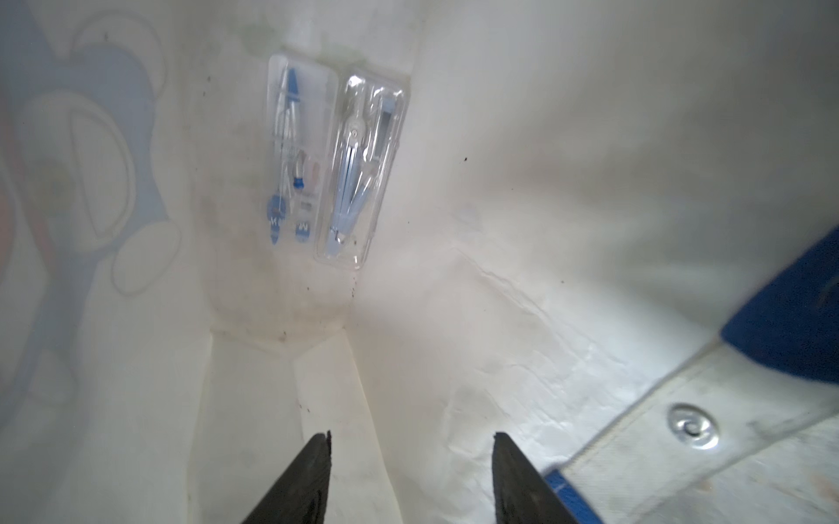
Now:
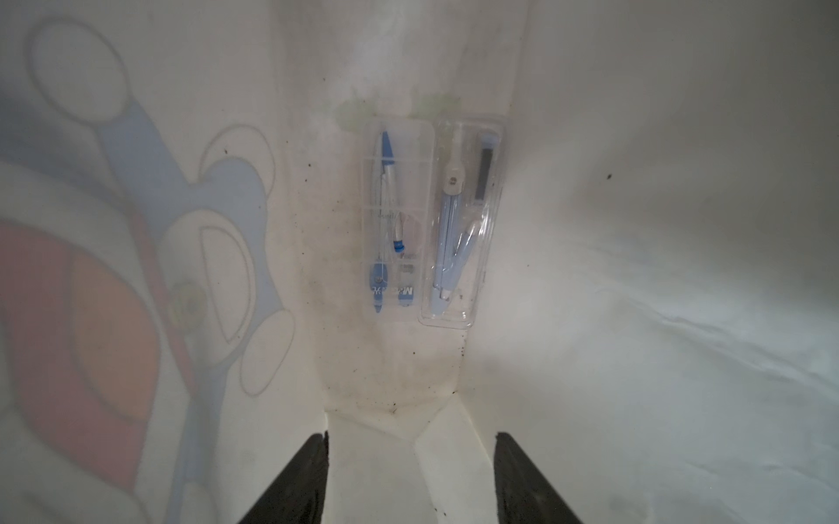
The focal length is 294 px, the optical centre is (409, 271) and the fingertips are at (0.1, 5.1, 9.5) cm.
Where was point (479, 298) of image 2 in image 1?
[370, 245]
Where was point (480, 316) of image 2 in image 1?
[369, 262]
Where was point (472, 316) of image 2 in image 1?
[363, 261]
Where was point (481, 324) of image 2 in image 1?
[369, 269]
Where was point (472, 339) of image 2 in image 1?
[361, 282]
